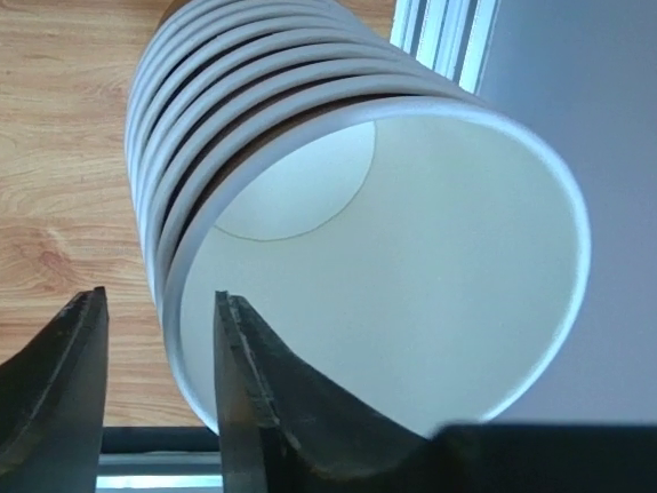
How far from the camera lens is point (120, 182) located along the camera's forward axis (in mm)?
348

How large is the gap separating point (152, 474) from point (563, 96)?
0.31m

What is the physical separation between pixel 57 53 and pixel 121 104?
0.04 metres

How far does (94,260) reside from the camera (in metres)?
0.37

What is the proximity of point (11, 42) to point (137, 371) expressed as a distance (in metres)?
0.20

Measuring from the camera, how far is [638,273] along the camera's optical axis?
0.31m

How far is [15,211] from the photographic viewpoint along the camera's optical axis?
341mm

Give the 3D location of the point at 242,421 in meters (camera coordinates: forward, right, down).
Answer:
(0.090, -0.011, 0.021)

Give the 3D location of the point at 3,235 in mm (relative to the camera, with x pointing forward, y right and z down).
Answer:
(346, -162, -5)

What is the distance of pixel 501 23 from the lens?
0.36m

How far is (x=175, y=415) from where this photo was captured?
0.43 metres

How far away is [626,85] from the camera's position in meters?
0.31

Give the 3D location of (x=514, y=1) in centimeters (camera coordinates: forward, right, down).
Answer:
(35.7, 8.2, -11.2)

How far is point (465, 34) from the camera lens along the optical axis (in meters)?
0.36

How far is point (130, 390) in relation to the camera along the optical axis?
41.2cm

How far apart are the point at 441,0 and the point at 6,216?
229 millimetres
